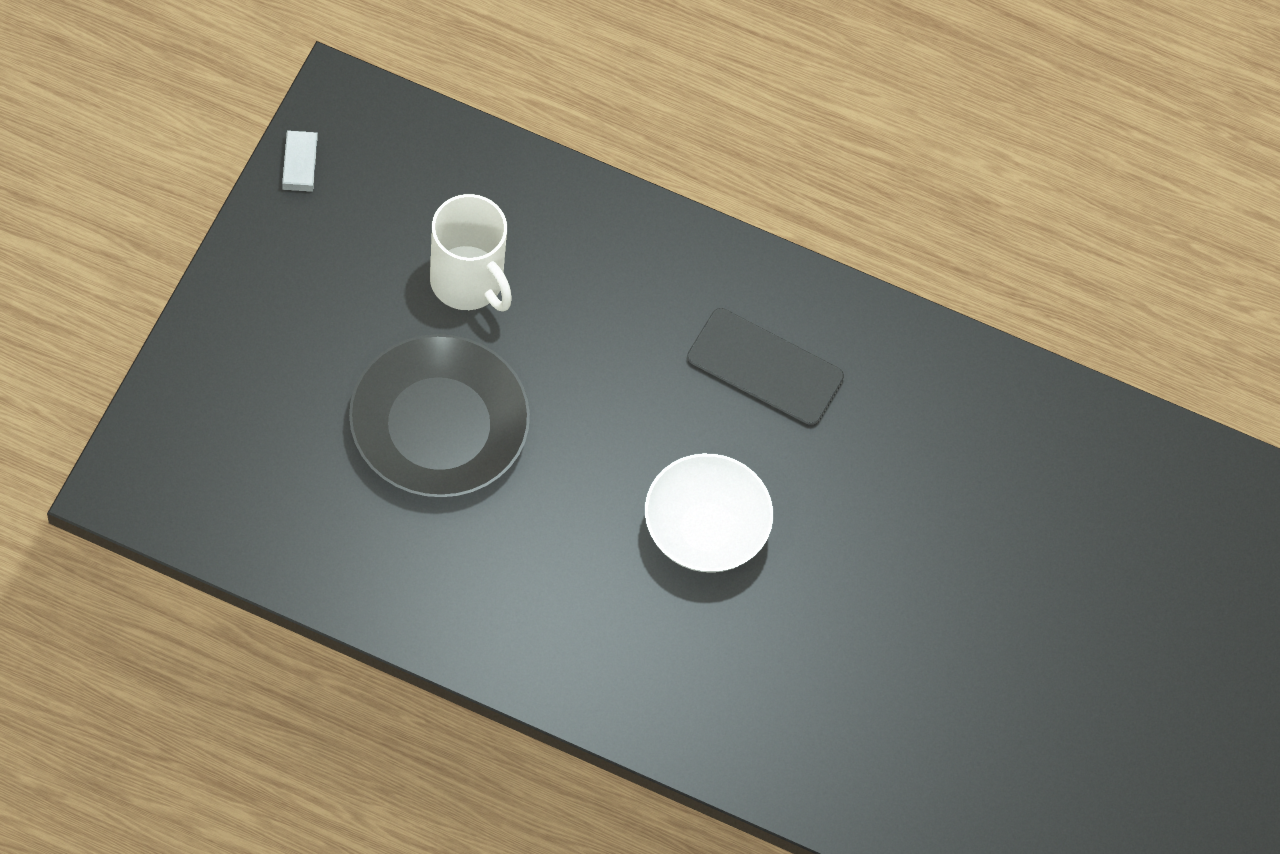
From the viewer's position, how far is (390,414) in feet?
12.563

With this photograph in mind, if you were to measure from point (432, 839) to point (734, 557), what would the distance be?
2.599 feet

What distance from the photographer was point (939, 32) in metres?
4.927

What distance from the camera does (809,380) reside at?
387.7 cm

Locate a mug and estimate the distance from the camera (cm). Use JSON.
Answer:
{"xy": [469, 254], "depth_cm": 391.6}

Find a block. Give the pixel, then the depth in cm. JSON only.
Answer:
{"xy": [299, 161], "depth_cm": 393.5}

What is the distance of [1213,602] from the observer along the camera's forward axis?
3810 mm

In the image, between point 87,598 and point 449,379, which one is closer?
point 449,379

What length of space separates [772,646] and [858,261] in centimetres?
111.8

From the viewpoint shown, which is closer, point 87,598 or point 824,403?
point 824,403

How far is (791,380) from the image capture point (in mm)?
3875

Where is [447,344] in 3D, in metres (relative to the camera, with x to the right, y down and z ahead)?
(-0.203, -0.087, 3.850)

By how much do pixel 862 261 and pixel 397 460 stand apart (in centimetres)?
113.7

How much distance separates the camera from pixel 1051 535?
3.829m

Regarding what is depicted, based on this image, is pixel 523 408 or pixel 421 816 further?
pixel 421 816

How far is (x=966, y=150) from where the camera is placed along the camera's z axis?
485.2 cm

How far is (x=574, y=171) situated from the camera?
3974 mm

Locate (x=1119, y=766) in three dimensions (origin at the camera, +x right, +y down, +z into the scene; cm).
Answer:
(49.0, 34.7, 372.4)

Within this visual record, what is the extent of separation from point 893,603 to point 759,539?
155mm
